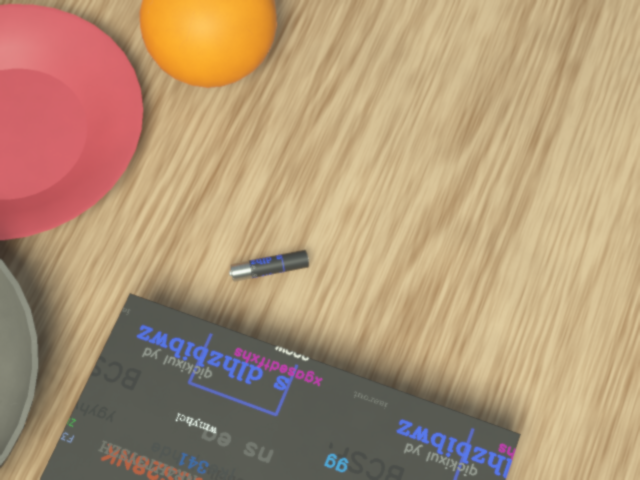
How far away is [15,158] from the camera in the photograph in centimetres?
85.4

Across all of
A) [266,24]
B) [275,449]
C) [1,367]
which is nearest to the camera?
[275,449]

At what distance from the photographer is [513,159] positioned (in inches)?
33.84

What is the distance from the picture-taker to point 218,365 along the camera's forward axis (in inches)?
29.62

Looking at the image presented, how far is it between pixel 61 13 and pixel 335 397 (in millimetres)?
304

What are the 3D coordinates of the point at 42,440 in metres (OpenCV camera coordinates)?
(-0.150, 0.108, 0.782)

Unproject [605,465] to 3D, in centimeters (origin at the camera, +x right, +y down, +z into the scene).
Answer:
(15.3, 12.1, 77.7)

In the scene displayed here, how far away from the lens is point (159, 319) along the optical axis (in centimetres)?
76.4

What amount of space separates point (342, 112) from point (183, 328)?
18.7 centimetres

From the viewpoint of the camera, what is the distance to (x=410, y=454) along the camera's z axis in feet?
2.40

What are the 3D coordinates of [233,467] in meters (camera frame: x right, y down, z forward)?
(-0.043, 0.114, 0.728)

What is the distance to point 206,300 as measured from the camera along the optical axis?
819 mm

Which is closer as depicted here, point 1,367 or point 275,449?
point 275,449

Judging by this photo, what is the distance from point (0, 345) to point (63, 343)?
3.7 centimetres

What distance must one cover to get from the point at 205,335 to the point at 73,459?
0.09 metres

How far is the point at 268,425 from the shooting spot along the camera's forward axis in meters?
0.74

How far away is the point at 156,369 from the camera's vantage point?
75.1cm

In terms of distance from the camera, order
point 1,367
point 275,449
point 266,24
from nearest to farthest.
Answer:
point 275,449 < point 1,367 < point 266,24

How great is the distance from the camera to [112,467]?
0.73 meters

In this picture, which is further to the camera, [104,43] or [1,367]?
[104,43]

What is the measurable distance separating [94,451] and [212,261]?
0.477 ft

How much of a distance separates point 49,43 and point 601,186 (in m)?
0.34
